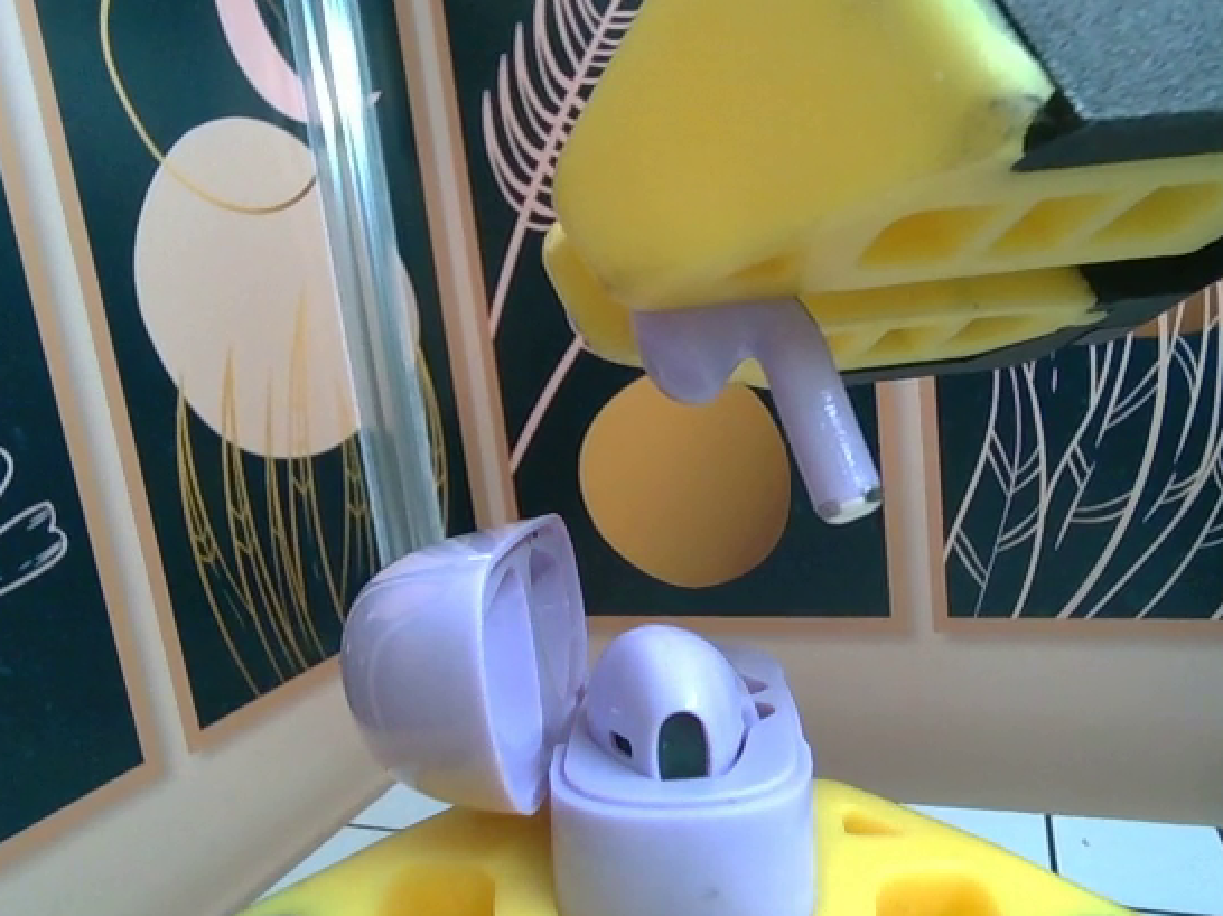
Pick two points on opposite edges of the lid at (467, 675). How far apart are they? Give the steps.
Actual size ~ 2.2 cm
Endpoints: (448, 540), (486, 808)
Size in pixels = sqrt((486 - 448)**2 + (808 - 540)**2) = 271 px
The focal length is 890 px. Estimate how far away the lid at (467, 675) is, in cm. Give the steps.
Distance from the camera = focal length * actual size / size in pixels = 890 * 2.2 / 271 = 7.2 cm
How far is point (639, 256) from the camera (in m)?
0.076
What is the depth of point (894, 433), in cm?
64.4
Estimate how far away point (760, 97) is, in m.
0.068
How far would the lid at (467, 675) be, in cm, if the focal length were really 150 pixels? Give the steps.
Distance from the camera = focal length * actual size / size in pixels = 150 * 2.2 / 271 = 1.2 cm
